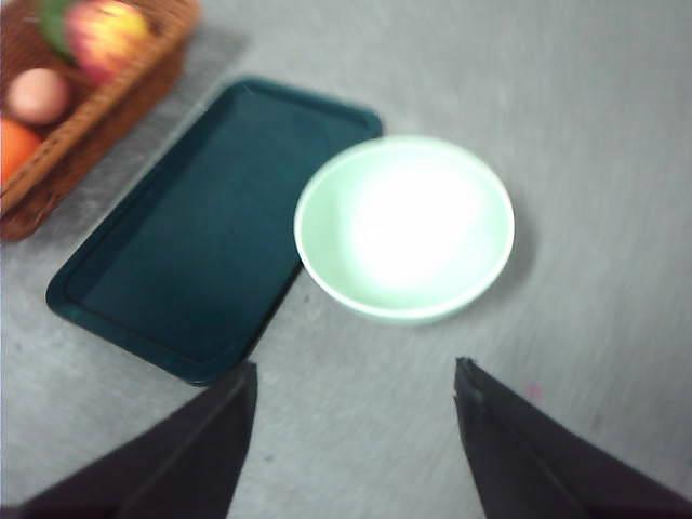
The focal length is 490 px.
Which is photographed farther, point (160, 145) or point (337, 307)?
point (160, 145)

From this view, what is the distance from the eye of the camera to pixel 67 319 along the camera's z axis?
0.35 metres

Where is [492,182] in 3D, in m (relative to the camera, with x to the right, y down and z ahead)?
(0.089, -0.049, 0.316)

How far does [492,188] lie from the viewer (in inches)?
12.48

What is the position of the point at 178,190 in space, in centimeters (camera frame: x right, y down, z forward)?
(-14.5, -5.5, 40.2)

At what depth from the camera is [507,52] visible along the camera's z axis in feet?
1.51

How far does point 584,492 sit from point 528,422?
21mm

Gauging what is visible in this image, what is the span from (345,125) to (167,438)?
37.0 cm

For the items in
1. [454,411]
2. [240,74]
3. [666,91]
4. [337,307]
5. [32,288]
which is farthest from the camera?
[240,74]

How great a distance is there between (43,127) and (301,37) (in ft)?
0.85

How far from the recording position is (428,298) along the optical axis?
1.108 feet

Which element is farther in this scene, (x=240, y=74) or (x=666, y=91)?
(x=240, y=74)

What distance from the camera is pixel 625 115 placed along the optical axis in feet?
1.33

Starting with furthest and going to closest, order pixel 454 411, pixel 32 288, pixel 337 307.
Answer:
pixel 32 288 → pixel 337 307 → pixel 454 411

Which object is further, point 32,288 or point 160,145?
point 160,145

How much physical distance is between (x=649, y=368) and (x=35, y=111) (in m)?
0.50

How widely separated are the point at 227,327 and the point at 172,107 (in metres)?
0.24

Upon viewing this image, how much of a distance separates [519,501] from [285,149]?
14.44 inches

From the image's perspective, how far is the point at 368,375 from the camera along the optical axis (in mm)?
313

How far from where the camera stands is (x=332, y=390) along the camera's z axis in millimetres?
310

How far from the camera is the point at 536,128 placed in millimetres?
408

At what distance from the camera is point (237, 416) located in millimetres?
105

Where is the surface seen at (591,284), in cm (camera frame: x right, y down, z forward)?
(16.0, 1.8, 33.1)
